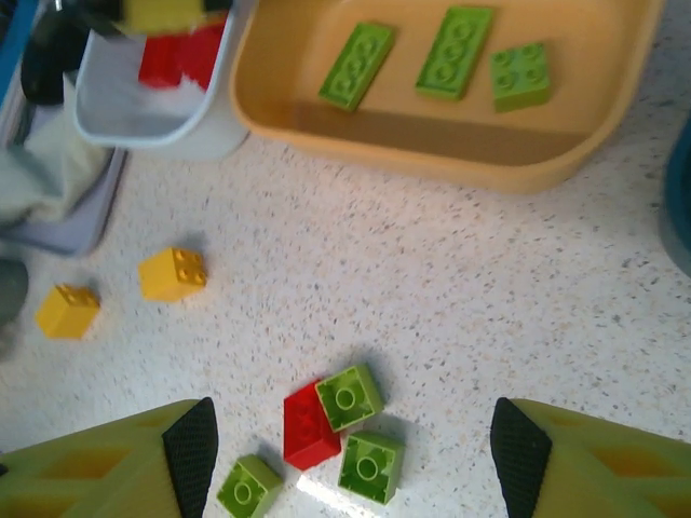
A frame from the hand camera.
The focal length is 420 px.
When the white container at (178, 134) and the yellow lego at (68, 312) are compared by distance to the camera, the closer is the white container.
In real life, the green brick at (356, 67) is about 7 cm long.
